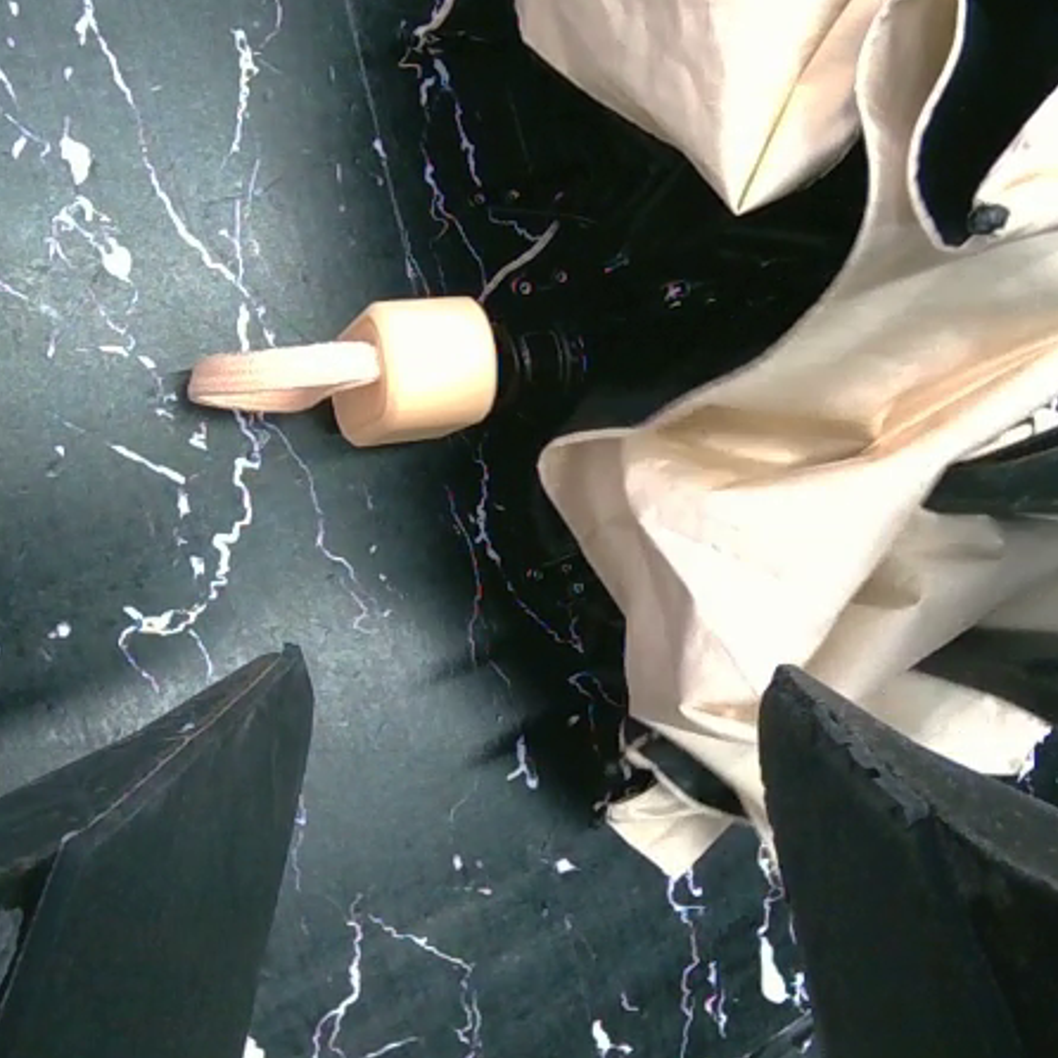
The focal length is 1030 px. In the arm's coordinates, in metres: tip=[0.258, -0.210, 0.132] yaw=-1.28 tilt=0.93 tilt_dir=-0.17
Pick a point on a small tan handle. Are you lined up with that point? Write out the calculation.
Small tan handle: at (421, 371)
Where the gripper would land if lowered straight down: (286, 594)
Error right in the picture ≈ 0.012 m
Error up in the picture ≈ 0.050 m
Picture right, in the arm's axes = (cos(yaw), sin(yaw)) = (cos(-1.28), sin(-1.28)) = (0.287, -0.958)
Picture up, in the arm's axes = (-sin(yaw), cos(yaw)) = (0.958, 0.287)
Move = error right · picture right + error up · picture up = 0.012 · (0.287, -0.958) + 0.050 · (0.958, 0.287) = (0.051, 0.003) m
Target = tip + move = (0.258, -0.210) + (0.051, 0.003) = (0.309, -0.207) m
Distance to move = √(0.051² + 0.003²) = 0.051 m
Lined up (within 0.02 m)? 0.051 ≥ 0.02, so no
